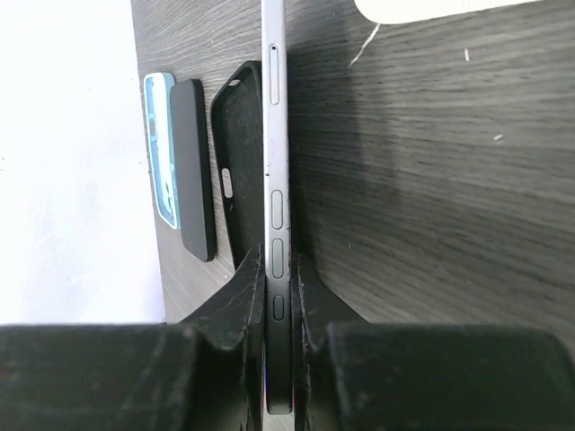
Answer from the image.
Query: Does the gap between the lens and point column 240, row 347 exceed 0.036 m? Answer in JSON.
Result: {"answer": true}
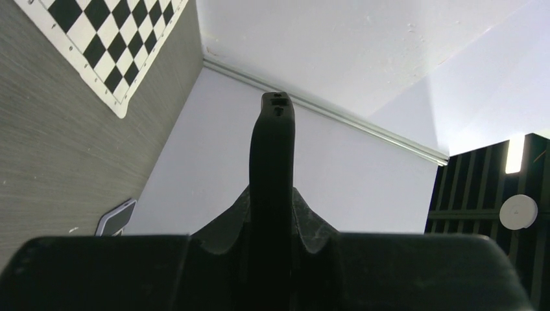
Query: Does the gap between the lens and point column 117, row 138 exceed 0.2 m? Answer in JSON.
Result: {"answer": true}
